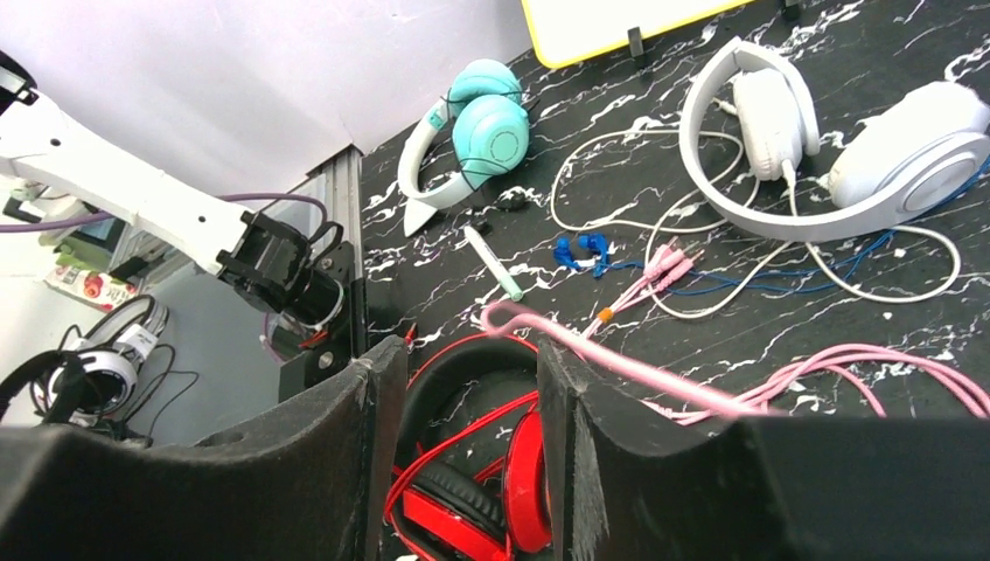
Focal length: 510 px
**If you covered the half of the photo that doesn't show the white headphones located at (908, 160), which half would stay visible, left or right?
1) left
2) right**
2

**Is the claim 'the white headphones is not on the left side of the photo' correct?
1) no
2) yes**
2

